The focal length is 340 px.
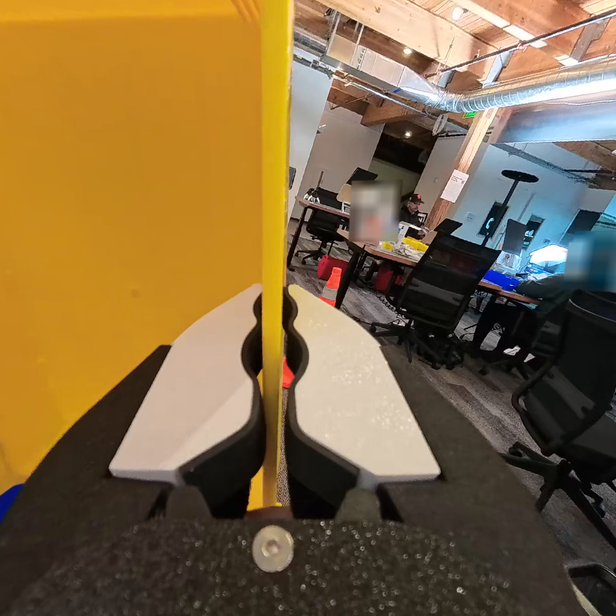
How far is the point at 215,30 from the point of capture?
5.44 inches

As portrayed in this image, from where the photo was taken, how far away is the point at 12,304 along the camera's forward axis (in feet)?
0.618

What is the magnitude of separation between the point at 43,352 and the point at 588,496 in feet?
7.714

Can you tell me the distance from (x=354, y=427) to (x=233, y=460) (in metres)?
0.026

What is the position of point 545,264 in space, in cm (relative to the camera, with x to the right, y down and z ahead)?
(242.7, -43.8, 375.7)

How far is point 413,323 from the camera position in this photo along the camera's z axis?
10.068ft

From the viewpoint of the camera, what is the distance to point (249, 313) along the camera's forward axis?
0.351 feet

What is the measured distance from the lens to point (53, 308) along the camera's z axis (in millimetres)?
191

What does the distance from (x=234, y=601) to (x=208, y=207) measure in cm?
15.8

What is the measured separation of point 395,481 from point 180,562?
3.9 cm

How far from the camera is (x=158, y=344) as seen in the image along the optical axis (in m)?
0.196

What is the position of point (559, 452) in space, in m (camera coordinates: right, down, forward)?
(1.004, 0.586, 1.448)

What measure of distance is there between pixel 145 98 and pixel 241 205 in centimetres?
6.3

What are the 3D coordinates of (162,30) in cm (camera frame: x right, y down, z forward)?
(-6.2, -11.7, 13.9)

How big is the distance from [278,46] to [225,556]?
9.3 cm

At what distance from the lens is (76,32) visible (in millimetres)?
140

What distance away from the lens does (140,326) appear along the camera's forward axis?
194 millimetres

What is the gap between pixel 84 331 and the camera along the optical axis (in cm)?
19.7
